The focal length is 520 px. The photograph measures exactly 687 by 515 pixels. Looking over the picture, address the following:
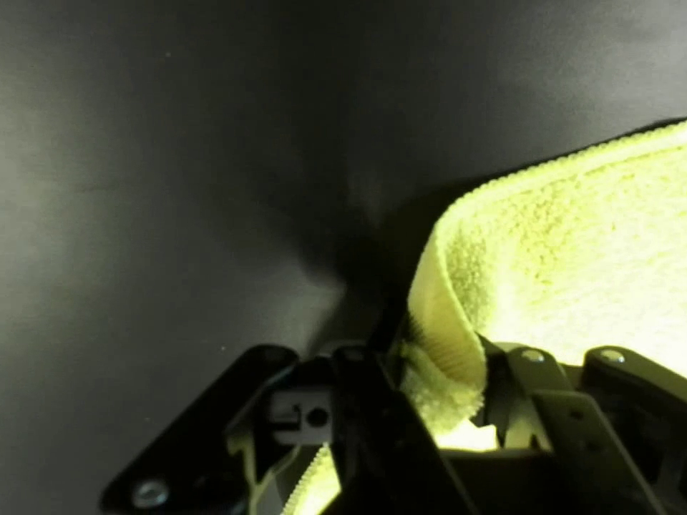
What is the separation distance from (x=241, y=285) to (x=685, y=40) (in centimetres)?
14.3

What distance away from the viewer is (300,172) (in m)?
0.153

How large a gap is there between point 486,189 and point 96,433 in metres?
0.165

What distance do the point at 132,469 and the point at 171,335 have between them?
0.307 feet

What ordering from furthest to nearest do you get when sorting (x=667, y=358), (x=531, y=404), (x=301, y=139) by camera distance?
(x=667, y=358)
(x=301, y=139)
(x=531, y=404)

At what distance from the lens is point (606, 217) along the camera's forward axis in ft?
0.514

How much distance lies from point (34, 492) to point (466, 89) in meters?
0.222

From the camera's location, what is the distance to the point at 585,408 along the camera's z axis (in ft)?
0.333

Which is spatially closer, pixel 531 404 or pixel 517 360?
pixel 531 404

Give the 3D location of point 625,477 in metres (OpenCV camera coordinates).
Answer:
(0.042, 0.033, 0.081)

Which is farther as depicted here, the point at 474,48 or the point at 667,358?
the point at 667,358

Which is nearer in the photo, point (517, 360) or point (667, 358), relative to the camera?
point (517, 360)

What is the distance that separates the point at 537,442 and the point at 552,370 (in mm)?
31

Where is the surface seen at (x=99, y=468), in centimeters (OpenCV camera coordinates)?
(-9.7, 8.4, 20.4)

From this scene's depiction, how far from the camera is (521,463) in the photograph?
94mm

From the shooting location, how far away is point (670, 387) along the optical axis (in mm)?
117

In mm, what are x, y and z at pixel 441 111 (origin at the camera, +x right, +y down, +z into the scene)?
(27, -41, 148)

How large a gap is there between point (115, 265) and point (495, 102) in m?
0.124

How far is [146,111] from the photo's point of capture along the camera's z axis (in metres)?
0.142

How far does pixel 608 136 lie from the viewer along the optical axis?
0.511 ft

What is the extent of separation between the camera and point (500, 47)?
5.60 inches

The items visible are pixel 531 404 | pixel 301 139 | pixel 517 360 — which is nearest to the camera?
pixel 531 404

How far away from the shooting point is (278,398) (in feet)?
0.360
